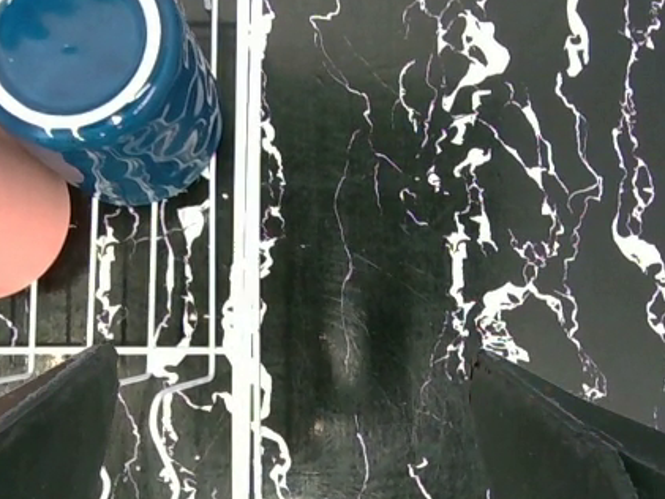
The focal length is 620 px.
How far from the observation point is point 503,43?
0.358 metres

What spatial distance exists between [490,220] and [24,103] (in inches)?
9.29

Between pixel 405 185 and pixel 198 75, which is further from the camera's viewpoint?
pixel 405 185

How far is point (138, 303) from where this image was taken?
0.324 meters

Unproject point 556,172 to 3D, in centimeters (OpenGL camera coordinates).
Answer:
(12.3, 4.2, -35.1)

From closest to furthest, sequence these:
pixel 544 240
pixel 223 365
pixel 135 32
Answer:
1. pixel 135 32
2. pixel 223 365
3. pixel 544 240

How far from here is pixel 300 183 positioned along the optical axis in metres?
0.339

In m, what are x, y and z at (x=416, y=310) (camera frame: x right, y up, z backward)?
(0.045, -0.033, -0.335)

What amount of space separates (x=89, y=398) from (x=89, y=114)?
130mm

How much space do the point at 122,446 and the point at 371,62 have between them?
0.248 metres

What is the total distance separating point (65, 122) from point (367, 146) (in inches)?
6.67

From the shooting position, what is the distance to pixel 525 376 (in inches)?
4.78

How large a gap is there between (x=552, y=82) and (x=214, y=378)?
24.7 cm

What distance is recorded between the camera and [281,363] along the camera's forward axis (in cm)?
32.6

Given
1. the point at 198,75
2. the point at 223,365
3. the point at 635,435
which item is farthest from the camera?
the point at 223,365

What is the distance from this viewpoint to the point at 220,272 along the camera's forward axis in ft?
1.081

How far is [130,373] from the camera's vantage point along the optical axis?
0.319 m

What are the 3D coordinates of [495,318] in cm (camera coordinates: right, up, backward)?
(8.7, -3.7, -33.8)

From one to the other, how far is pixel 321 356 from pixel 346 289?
3.8cm

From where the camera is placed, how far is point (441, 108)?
351 millimetres

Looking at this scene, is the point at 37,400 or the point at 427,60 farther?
the point at 427,60

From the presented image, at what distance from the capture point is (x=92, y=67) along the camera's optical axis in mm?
227

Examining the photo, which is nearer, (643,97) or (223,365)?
(223,365)
